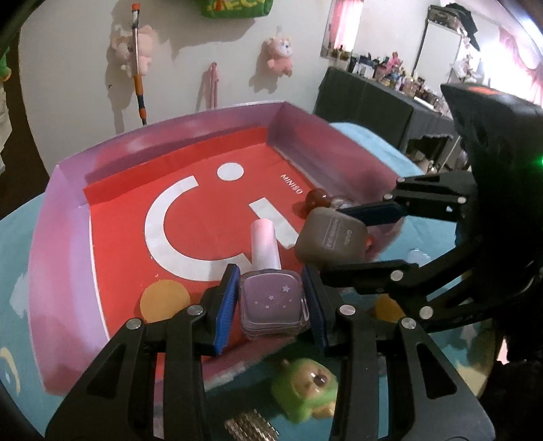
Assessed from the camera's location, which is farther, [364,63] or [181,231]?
[364,63]

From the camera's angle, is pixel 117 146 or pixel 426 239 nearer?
pixel 117 146

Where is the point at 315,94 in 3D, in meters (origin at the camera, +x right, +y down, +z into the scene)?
(0.323, -0.854, 1.270)

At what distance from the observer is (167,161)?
0.712 feet

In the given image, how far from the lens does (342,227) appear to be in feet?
0.45

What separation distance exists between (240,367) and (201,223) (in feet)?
0.45

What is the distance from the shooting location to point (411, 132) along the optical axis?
2.856ft

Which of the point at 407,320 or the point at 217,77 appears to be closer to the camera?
the point at 407,320

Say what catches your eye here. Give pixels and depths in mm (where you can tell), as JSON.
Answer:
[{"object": "blue cloth", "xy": [20, 238]}, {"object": "lilac nail polish bottle", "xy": [273, 303], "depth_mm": 96}, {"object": "shallow pink-walled tray", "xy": [68, 257]}]

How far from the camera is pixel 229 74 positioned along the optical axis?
0.91 meters

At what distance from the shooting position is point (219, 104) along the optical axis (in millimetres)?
1024

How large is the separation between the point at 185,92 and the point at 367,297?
1124mm

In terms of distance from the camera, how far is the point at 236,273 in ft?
0.37

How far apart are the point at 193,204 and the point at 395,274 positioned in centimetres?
19.0

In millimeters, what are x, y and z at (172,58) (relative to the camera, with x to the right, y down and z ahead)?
(-458, -746, 696)

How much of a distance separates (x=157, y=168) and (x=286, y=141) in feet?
0.60

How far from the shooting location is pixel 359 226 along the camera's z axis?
139 millimetres

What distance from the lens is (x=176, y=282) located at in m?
0.13
